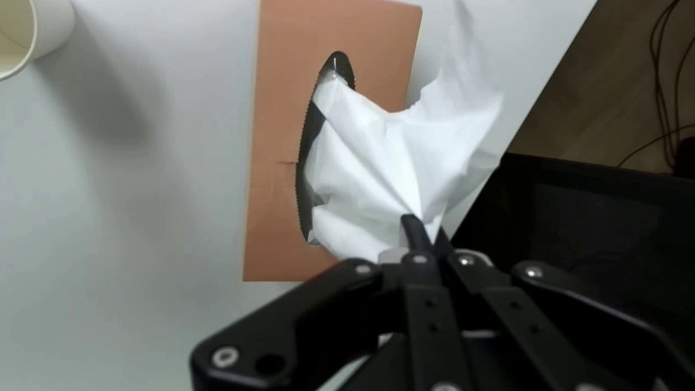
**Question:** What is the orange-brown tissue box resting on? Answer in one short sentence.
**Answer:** The tissue box is on a white table.

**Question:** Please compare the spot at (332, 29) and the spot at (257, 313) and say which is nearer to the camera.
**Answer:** the spot at (257, 313)

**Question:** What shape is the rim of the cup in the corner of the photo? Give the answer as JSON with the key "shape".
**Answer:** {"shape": "round"}

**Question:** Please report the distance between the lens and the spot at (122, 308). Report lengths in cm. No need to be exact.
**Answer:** ~47 centimetres

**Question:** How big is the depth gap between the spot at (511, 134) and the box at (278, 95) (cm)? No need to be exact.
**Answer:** ~20 centimetres

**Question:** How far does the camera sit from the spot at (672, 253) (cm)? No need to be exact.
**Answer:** ~46 centimetres

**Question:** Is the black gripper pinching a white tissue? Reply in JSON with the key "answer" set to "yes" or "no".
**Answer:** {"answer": "yes"}

